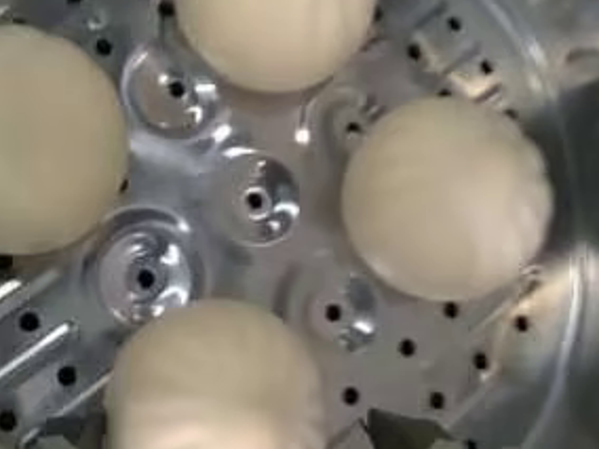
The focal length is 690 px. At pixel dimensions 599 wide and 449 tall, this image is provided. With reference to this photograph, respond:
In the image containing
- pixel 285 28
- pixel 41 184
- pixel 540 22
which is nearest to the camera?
pixel 41 184

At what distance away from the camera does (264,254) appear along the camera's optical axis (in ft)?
0.839

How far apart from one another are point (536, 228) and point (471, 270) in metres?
0.027

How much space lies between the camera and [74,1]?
259 millimetres

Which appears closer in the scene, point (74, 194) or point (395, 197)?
point (74, 194)

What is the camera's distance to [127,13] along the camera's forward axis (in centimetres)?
26.2

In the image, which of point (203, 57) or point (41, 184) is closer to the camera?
point (41, 184)

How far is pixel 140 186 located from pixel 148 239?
0.065 feet

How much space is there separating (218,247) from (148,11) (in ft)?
0.314

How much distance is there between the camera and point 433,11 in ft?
0.967

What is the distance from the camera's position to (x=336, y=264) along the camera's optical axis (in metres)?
0.263

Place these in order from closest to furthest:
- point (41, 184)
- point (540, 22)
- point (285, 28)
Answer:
point (41, 184), point (285, 28), point (540, 22)

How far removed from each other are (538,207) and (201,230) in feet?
0.381

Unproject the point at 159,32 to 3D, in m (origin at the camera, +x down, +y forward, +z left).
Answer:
(-0.073, 0.263, 0.054)

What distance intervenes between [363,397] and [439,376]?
29mm

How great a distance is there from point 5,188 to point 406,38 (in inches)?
6.82

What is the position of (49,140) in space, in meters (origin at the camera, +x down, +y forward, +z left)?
(-0.025, 0.197, 0.074)

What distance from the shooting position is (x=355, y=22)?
9.81 inches

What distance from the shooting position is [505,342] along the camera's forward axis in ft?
0.890

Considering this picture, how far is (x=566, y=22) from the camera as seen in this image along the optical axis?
270 mm

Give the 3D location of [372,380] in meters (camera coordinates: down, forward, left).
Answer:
(0.059, 0.263, -0.026)

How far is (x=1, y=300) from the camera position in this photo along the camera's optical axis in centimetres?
22.5

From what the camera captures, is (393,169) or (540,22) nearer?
(393,169)
